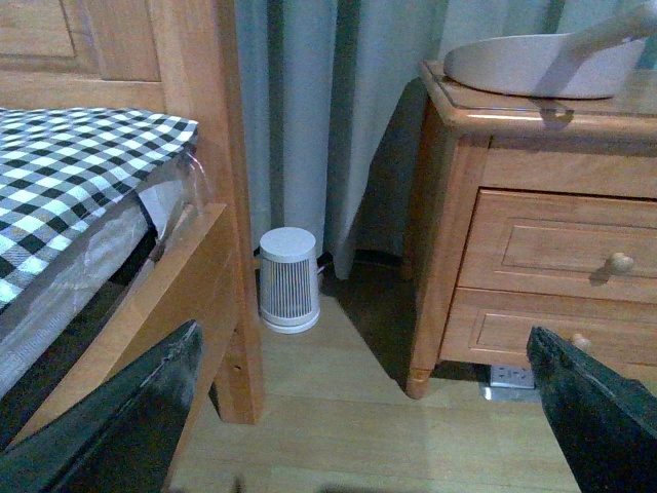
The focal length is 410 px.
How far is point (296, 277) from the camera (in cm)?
81.8
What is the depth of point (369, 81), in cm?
75.8
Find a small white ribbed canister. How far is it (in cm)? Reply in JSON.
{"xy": [287, 279], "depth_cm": 81.6}
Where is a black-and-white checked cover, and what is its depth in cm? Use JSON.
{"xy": [73, 175], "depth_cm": 26.3}
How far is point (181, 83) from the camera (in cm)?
38.3
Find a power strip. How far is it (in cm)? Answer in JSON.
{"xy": [511, 377], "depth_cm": 74.0}
